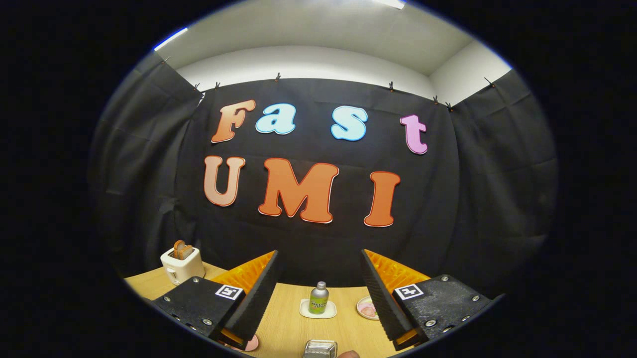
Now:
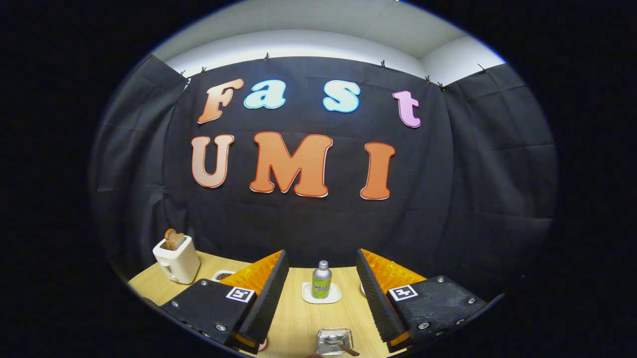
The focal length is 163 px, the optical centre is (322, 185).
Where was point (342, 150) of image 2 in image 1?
[347, 179]
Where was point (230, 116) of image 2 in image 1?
[242, 138]
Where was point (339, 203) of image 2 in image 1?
[343, 229]
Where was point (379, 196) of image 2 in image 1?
[382, 223]
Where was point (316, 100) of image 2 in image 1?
[324, 127]
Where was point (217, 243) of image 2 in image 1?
[223, 257]
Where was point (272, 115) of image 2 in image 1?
[282, 141]
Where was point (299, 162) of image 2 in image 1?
[306, 189]
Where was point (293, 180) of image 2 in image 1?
[299, 206]
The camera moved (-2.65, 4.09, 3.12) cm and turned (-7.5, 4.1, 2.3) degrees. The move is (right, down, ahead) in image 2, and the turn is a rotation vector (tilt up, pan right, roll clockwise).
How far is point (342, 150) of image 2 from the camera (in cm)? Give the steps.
In image 1: (347, 179)
Lens distortion: too large to triangulate
Estimated depth ≈ 69.2 cm
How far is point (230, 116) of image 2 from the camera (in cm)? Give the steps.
In image 1: (242, 138)
Lens distortion: too large to triangulate
Estimated depth ≈ 66.9 cm
